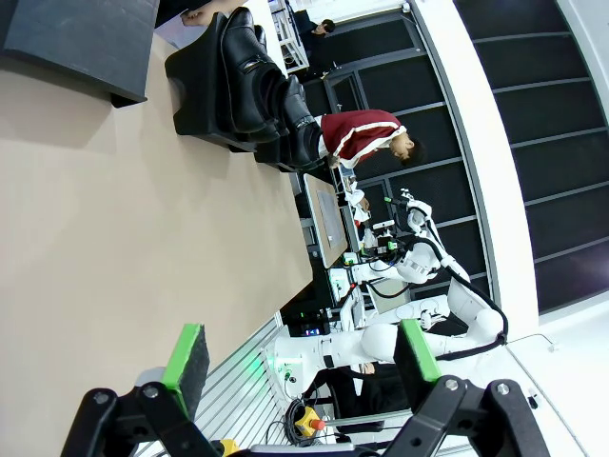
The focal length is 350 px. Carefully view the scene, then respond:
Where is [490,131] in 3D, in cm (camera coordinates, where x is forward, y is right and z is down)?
(423.2, 263.5, -143.7)

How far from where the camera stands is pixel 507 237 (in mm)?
4232

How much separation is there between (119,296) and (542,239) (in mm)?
5210

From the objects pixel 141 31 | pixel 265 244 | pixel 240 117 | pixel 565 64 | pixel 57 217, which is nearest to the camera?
pixel 57 217

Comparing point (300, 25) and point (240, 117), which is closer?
point (240, 117)

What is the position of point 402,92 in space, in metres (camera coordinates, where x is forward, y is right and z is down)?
(4.808, 1.511, -2.143)

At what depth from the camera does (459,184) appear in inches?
181.98

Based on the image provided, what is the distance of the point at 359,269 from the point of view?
87.23 inches

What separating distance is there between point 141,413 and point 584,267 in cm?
576.2

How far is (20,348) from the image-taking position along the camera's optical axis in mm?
210

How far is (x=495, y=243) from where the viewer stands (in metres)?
4.282

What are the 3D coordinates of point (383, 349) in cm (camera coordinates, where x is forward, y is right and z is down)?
(94.2, 23.2, 33.5)

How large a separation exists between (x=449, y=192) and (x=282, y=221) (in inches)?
168.27

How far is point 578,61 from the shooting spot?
368.6 cm

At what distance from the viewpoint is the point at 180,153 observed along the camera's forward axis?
21.75 inches

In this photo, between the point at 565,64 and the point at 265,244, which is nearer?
the point at 265,244

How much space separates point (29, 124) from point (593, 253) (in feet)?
19.380

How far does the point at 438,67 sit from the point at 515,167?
1.853 m

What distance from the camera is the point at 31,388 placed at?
0.208 meters

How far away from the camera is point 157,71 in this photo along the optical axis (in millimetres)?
517

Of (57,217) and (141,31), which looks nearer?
(57,217)

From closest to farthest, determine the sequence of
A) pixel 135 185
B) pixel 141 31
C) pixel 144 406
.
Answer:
1. pixel 144 406
2. pixel 141 31
3. pixel 135 185

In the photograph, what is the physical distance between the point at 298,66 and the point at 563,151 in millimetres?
4088
